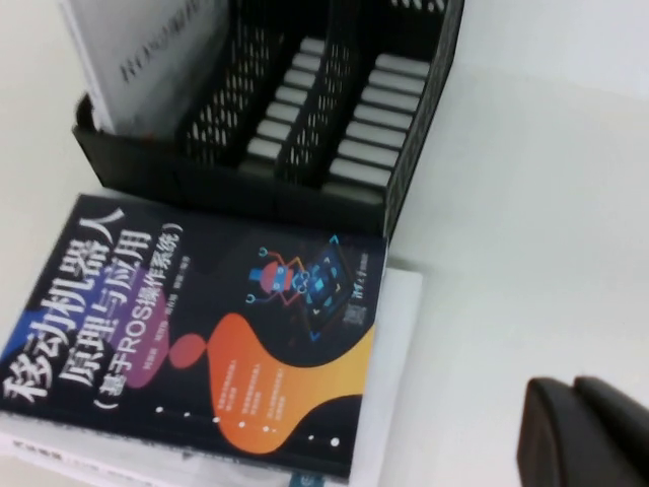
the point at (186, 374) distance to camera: 40.3 cm
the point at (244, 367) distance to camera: 40.4 cm
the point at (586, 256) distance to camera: 50.0 cm
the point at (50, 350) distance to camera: 41.6 cm
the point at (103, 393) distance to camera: 39.9 cm
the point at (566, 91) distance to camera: 58.3 cm
